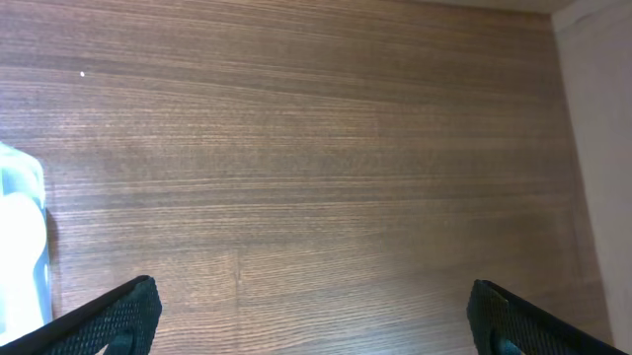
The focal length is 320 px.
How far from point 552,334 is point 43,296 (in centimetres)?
34.3

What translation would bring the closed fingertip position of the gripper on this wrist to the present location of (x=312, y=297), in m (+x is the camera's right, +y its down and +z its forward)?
(0.000, 0.089, 0.233)

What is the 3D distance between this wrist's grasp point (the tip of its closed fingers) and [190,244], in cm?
24.1

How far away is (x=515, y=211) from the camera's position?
0.41 m

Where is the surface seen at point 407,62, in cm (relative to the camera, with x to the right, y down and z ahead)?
(11.8, -14.3, 40.0)

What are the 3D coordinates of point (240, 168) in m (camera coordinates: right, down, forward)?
(-0.074, -0.008, 0.326)

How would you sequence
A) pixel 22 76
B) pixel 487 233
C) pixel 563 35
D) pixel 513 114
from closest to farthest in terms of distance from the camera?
1. pixel 22 76
2. pixel 487 233
3. pixel 513 114
4. pixel 563 35

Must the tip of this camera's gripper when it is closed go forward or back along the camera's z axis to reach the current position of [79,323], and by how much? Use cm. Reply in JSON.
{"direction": "back", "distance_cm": 3.0}

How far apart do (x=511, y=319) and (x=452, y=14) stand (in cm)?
46.2

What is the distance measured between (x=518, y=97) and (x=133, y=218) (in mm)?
501

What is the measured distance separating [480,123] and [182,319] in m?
0.41

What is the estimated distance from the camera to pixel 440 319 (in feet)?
1.20

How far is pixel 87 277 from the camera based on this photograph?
277mm

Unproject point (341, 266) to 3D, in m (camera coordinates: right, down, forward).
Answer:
(0.030, 0.096, 0.341)

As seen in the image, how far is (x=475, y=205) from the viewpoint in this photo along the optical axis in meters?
0.40

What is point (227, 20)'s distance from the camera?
344mm

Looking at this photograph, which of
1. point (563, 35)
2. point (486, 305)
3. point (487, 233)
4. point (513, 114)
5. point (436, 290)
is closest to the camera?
point (486, 305)

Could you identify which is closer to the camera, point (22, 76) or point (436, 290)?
point (22, 76)

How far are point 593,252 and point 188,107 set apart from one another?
559 millimetres

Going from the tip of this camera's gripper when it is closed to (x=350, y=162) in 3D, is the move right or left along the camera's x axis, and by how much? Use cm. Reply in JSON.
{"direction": "right", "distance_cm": 4.2}

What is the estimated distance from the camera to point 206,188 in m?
0.32

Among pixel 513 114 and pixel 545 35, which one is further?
pixel 545 35

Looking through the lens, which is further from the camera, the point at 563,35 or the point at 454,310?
the point at 563,35

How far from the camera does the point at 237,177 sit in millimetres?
324

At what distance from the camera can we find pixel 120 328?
0.252 feet

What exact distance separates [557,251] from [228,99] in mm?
462

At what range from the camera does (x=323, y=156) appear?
353 millimetres
